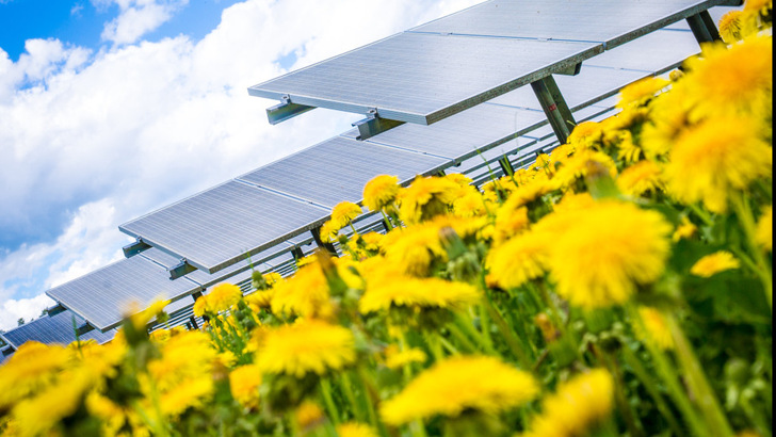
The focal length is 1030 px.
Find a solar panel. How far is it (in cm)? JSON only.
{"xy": [424, 75], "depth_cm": 479.4}
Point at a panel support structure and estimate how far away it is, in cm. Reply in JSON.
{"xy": [554, 107], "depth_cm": 437.9}
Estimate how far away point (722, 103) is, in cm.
210.4
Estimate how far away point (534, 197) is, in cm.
265.2
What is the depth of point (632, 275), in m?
1.90
